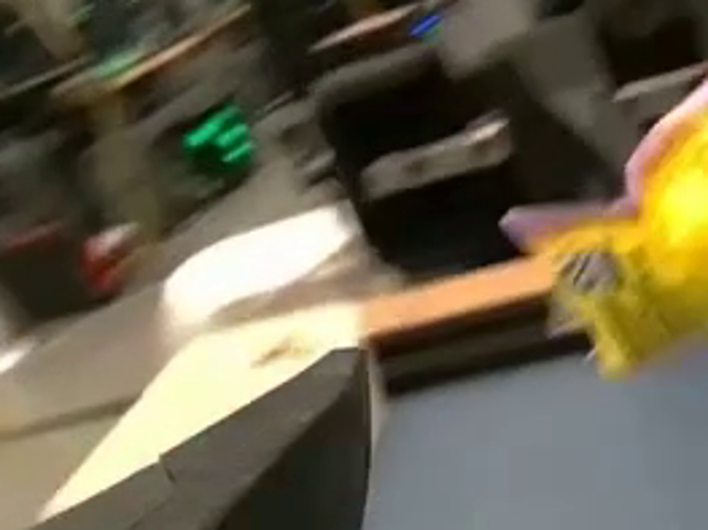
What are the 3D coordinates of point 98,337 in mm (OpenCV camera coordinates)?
(-1026, 298, 3834)

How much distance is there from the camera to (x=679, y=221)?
0.146m

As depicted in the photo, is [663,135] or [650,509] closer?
[663,135]

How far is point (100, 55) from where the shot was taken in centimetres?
457.3

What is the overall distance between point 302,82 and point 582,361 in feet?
1.945

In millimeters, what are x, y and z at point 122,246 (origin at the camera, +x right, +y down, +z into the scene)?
(-1057, -90, 4344)

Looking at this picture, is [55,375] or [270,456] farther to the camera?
[55,375]

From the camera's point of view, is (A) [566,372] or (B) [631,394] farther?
(A) [566,372]

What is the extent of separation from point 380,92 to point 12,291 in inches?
160.55

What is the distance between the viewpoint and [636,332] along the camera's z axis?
0.162 metres

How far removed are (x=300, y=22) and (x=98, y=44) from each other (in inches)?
151.03

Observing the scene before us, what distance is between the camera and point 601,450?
487mm

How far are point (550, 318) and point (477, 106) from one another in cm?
39.8

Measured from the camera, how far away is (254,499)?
0.235 ft

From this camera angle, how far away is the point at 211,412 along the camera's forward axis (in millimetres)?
636

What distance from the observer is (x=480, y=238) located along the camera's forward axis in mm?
253

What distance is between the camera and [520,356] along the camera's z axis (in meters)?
0.608

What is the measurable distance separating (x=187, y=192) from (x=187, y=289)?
9.939ft

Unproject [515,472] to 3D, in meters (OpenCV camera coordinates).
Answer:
(0.095, 0.122, 0.505)

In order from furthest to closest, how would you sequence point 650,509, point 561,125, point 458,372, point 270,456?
point 458,372, point 650,509, point 561,125, point 270,456

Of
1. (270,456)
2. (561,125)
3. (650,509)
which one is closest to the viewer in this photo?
(270,456)

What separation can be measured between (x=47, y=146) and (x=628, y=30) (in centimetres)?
452.8

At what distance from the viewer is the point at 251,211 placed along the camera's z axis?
14.521 ft
